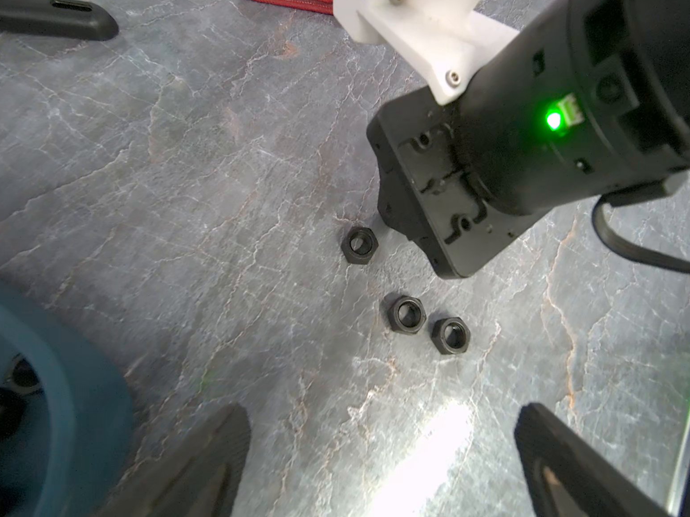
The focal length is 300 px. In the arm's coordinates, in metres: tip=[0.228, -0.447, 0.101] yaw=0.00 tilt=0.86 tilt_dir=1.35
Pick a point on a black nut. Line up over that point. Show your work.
Black nut: pixel (450, 335)
Going straight down, the gripper lands at: (341, 398)
Gap right in the image ≈ 0.069 m
Gap up in the image ≈ 0.033 m
Image right, in the arm's axes = (cos(yaw), sin(yaw)) = (cos(0.00), sin(0.00)) = (1.000, 0.000)
Image up, in the arm's axes = (-sin(yaw), cos(yaw)) = (0.000, 1.000)
Move = gap right × image right + gap up × image up = 0.069 × (1.000, 0.000) + 0.033 × (0.000, 1.000) = (0.069, 0.033) m
New position = tip + move = (0.228, -0.447) + (0.069, 0.033) = (0.297, -0.414) m
Length of the move = √(0.069² + 0.033²) = 0.076 m
Lined up already (within 0.02 m)? 0.076 ≥ 0.02, so no
